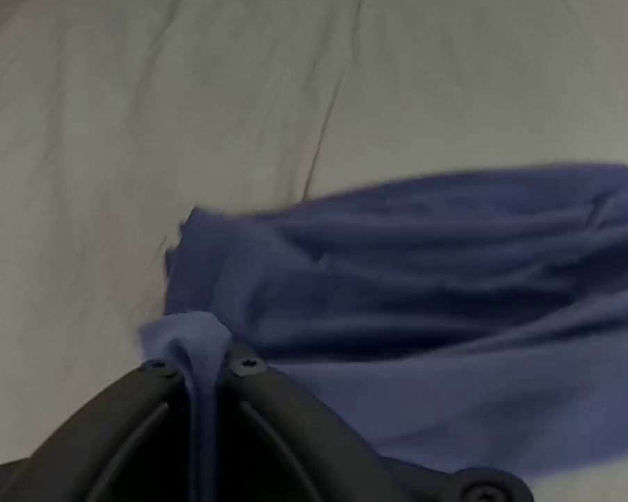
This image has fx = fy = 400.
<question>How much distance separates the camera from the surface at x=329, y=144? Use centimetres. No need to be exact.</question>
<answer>Close to 25 centimetres.</answer>
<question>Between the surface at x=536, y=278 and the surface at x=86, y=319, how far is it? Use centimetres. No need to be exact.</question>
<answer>Approximately 24 centimetres.</answer>
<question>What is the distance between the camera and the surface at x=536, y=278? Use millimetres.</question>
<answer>Maybe 197 millimetres.</answer>
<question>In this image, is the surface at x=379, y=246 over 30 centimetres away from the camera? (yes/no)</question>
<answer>No</answer>
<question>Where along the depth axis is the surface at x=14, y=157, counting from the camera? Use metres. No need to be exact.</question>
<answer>0.23 metres or so.</answer>
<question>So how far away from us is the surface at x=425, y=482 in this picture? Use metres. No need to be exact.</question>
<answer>Its depth is about 0.06 metres.</answer>
